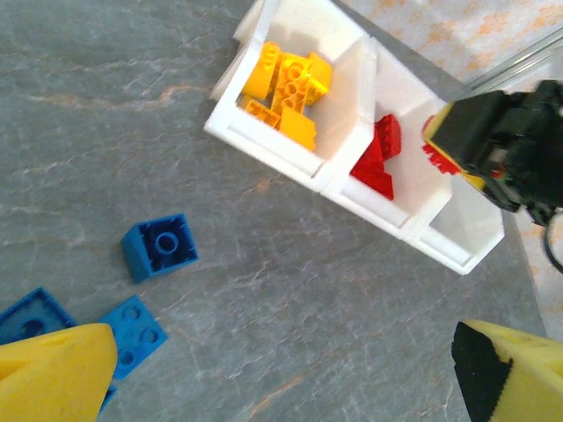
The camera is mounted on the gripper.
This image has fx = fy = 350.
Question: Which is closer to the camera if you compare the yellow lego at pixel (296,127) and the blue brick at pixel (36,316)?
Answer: the blue brick

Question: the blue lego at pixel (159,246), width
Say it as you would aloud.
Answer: thirty-three millimetres

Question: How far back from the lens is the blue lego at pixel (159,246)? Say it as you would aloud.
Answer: two hundred eleven millimetres

